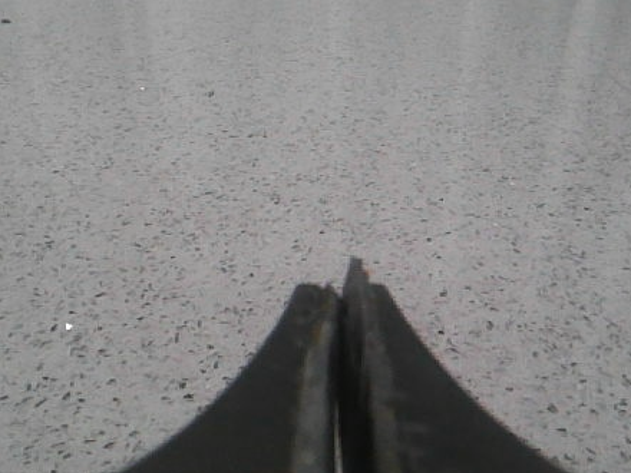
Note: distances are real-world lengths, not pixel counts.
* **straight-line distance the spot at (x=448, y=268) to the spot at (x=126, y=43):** 0.296 metres
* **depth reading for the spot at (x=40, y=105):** 0.362 metres
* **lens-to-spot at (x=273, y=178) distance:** 0.303 metres
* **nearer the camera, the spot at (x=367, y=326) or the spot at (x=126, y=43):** the spot at (x=367, y=326)
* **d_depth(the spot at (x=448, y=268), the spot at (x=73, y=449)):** 0.068 metres
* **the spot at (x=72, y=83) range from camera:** 0.388 metres
